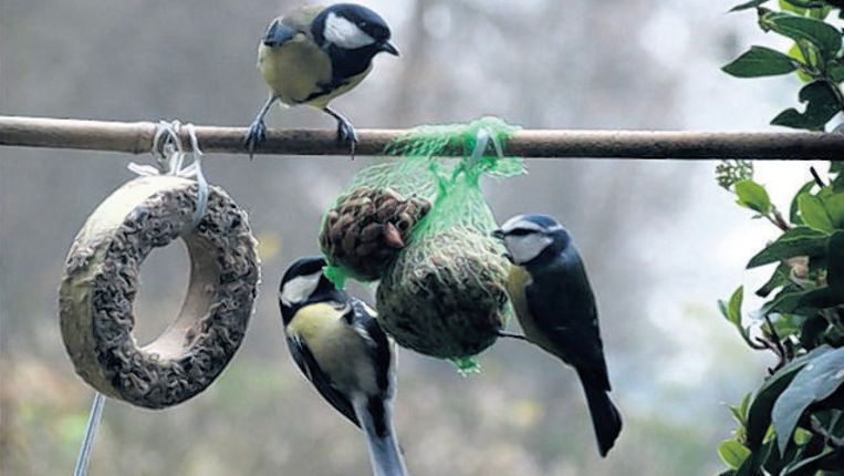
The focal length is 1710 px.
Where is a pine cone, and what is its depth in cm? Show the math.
Pixel: (370, 229)
Edge pixels: (327, 258), (418, 197)
Apparent size = √((418 - 327)² + (258 - 197)²) = 110 px
Physical size ≈ 4.9 cm
Depth = focal length · physical size / apparent size = 1710 · 4.9 / 110 = 76.2 cm
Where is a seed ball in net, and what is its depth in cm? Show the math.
Pixel: (446, 295)
Edge pixels: (393, 337), (501, 250)
Apparent size = √((501 - 393)² + (337 - 250)²) = 139 px
Physical size ≈ 6.2 cm
Depth = focal length · physical size / apparent size = 1710 · 6.2 / 139 = 76.3 cm
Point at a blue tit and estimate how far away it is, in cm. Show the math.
Pixel: (559, 310)
Edge pixels: (519, 215), (614, 441)
Apparent size = √((614 - 519)² + (441 - 215)²) = 245 px
Physical size ≈ 10.8 cm
Depth = focal length · physical size / apparent size = 1710 · 10.8 / 245 = 75.4 cm
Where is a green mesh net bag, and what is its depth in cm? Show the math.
Pixel: (450, 249)
Edge pixels: (437, 355), (466, 125)
Apparent size = √((466 - 437)² + (355 - 125)²) = 232 px
Physical size ≈ 10.4 cm
Depth = focal length · physical size / apparent size = 1710 · 10.4 / 232 = 76.7 cm
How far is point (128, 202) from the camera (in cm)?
77.5
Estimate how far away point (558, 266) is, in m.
0.75
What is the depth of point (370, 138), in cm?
81.7
